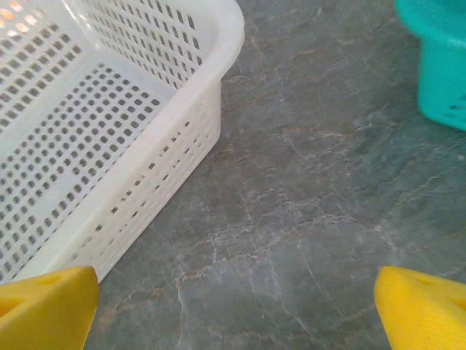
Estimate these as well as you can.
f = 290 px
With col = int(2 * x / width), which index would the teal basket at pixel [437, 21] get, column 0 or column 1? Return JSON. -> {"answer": "column 1"}
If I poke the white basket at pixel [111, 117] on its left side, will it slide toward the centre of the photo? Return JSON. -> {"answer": "yes"}
